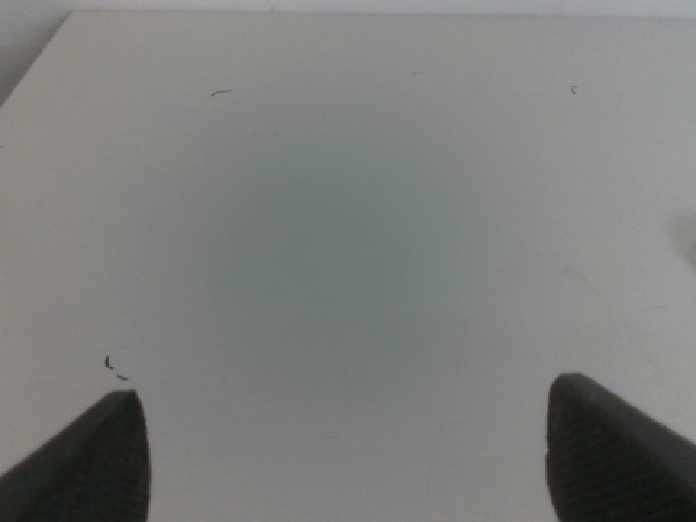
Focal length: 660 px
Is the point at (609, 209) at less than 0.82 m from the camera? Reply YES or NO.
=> YES
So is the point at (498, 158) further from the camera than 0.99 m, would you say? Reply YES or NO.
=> NO
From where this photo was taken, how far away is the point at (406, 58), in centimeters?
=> ~51.6 cm
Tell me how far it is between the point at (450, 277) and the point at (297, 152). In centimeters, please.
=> ~13.8 cm
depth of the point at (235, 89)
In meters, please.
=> ~0.469 m
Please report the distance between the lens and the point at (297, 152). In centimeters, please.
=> ~40.4 cm
